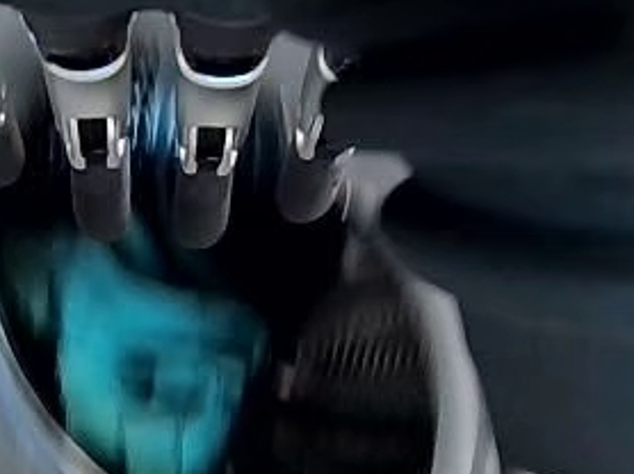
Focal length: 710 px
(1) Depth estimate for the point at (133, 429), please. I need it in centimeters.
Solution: 42.7
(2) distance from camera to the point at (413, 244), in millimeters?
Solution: 86
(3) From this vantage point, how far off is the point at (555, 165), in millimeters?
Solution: 72
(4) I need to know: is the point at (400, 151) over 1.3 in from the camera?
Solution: Yep.
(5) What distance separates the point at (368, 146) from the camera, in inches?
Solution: 3.3
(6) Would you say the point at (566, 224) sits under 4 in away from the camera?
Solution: Yep.
